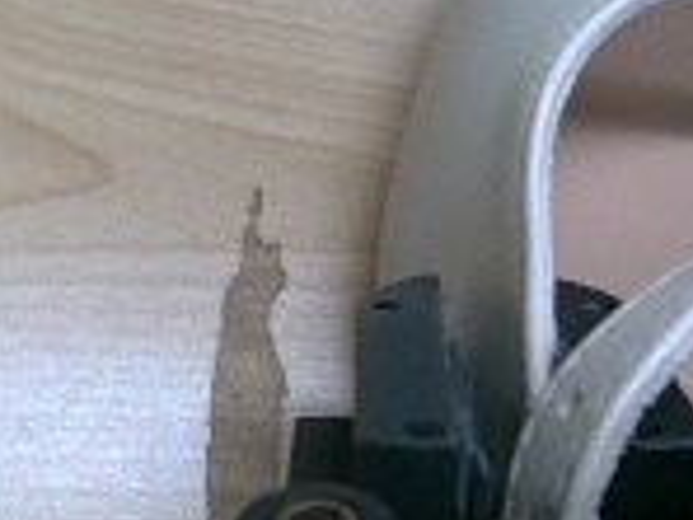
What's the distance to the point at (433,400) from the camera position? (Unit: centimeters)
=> About 8.3 cm.
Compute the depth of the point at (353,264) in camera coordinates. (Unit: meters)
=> About 0.136 m from the camera.
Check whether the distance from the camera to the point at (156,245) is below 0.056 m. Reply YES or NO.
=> NO.
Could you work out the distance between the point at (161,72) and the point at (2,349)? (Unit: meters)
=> The distance is about 0.043 m.
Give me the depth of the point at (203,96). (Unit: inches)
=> Close to 5.5 in.
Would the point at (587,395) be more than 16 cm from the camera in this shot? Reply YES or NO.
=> NO.
